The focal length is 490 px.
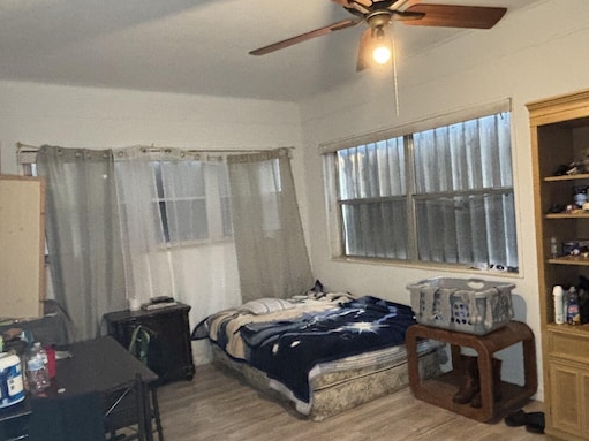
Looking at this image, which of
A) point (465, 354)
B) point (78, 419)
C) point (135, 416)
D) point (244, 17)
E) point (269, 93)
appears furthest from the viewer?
point (269, 93)

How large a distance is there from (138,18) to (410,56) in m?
2.16

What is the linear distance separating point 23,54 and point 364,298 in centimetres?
325

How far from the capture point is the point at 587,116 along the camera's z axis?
97.2 inches

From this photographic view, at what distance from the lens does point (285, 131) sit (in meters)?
5.34

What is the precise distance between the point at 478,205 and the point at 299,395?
1.94 metres

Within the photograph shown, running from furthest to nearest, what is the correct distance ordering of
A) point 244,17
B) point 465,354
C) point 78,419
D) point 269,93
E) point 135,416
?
point 269,93, point 465,354, point 244,17, point 135,416, point 78,419

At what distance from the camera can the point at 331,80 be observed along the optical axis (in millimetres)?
4516

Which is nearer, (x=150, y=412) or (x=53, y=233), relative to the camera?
(x=150, y=412)

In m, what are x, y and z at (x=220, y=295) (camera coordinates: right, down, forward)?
(-0.73, 0.74, 4.89)

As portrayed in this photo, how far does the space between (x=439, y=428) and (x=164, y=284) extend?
8.86 feet

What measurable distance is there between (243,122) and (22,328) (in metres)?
2.91

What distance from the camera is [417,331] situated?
3373 millimetres

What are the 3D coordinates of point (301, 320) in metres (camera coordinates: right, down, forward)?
(0.06, 0.83, 4.06)

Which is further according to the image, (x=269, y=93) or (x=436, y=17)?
(x=269, y=93)

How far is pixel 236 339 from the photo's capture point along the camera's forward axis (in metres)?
4.02

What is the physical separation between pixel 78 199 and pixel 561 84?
3679mm

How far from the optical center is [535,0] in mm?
3010

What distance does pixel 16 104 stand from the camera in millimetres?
4028

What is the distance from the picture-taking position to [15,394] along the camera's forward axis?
1.95 meters

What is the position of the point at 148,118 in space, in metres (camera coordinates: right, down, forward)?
(-1.33, -0.93, 4.57)

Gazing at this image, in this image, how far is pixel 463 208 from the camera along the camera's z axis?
151 inches

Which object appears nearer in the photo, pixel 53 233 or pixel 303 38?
pixel 303 38
